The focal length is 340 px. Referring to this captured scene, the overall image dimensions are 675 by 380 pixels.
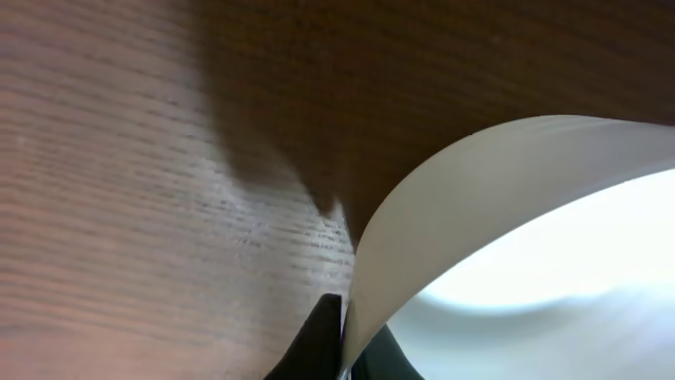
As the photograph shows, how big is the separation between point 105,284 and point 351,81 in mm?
108

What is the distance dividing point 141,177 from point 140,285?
4.5 centimetres

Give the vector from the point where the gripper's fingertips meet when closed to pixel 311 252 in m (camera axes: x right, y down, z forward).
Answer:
(-0.008, -0.014, 0.018)

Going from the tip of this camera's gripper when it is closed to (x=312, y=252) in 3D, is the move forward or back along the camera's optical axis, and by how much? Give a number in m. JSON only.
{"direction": "forward", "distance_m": 0.018}

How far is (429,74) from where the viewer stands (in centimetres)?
8.5

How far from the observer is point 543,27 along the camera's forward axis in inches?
3.16

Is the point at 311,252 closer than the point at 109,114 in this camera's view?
No

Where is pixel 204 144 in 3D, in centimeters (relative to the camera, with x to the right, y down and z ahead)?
(-3.6, -1.3, 9.2)

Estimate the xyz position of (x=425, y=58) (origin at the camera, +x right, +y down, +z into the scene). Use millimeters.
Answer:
(21, -32, 83)

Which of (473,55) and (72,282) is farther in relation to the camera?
(72,282)

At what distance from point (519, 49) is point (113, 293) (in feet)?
0.48

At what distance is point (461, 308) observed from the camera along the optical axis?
0.387 feet

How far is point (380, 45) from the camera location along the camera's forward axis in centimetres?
8.1

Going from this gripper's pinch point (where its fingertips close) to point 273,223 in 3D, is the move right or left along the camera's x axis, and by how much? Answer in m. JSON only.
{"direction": "left", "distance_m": 0.019}

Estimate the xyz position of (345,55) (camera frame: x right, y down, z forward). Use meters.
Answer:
(0.001, -0.032, 0.081)

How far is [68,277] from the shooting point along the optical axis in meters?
0.12

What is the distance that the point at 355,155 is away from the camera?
0.10 metres

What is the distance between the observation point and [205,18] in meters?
0.08

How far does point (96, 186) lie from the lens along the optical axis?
97 millimetres

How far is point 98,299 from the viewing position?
12.1 cm

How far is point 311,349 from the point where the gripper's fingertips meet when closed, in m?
0.03

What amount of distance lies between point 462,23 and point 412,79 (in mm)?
16

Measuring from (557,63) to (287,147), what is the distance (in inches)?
2.84

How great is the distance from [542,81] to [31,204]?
0.15m
